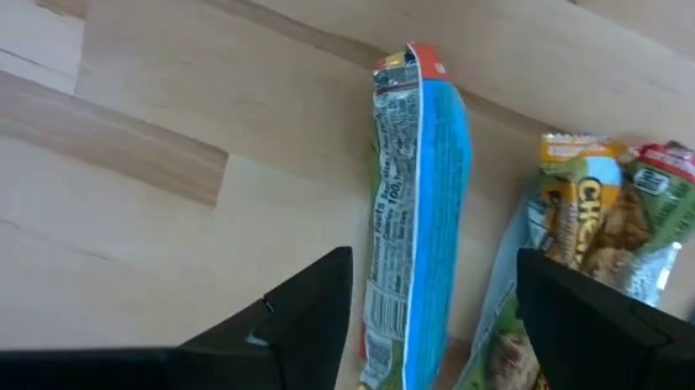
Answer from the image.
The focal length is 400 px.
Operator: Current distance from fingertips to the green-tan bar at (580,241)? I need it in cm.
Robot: 5.1cm.
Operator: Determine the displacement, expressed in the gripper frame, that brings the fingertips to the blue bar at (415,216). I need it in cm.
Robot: 0.5cm to the left / 0.9cm up / 1.1cm forward.
